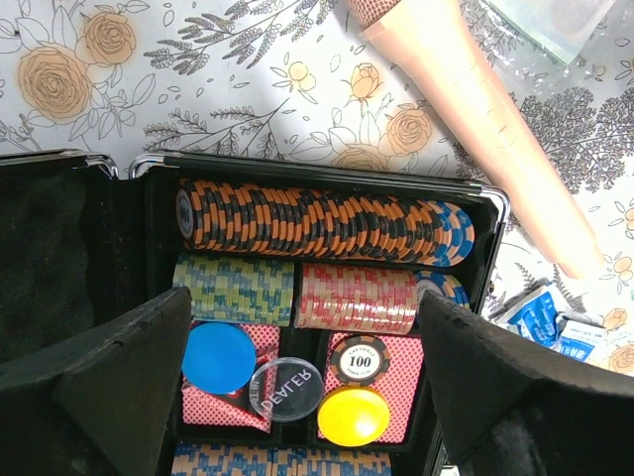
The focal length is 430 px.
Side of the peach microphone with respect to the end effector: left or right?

For alignment with the peach microphone, the direction of travel is right.

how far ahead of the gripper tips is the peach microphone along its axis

Along where the gripper points, the separation between its tips and the peach microphone is 123 mm.

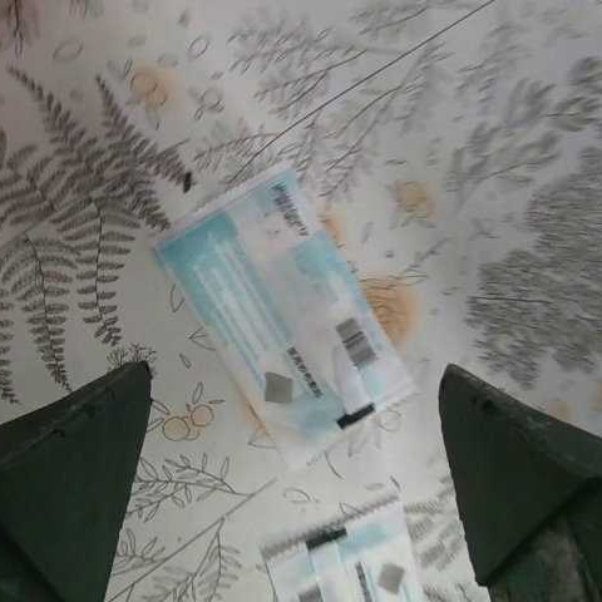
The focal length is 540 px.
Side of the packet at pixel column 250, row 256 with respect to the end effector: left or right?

For alignment with the packet at pixel column 250, row 256, the direction of travel is left.

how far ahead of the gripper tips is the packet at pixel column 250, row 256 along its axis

Along where the gripper points, the separation between its tips and the packet at pixel column 250, row 256 is 61 mm.

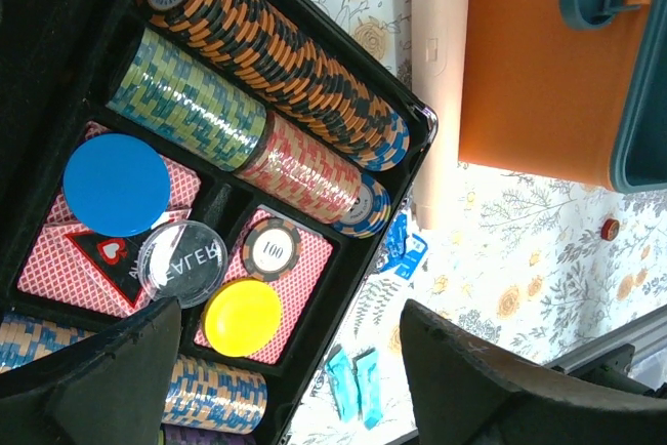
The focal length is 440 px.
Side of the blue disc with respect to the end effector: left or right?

For alignment with the blue disc, the direction of travel is left.

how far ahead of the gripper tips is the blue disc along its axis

Along where the gripper points, the separation between its tips and the blue disc is 82 mm.

